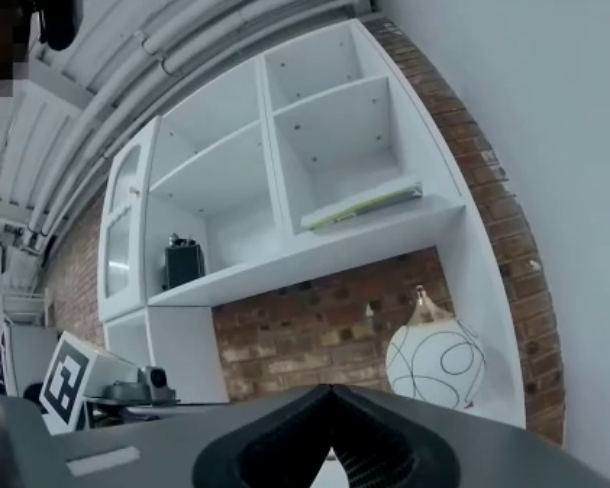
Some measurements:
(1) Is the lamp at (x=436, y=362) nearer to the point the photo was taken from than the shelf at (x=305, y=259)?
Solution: Yes
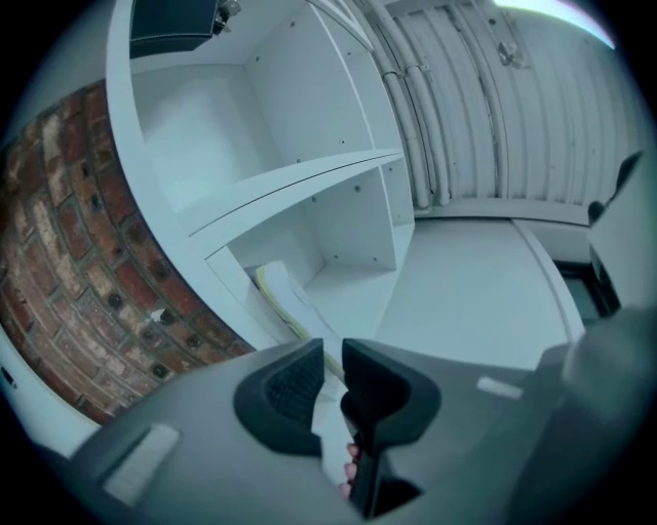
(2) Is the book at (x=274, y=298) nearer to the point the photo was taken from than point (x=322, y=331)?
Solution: Yes
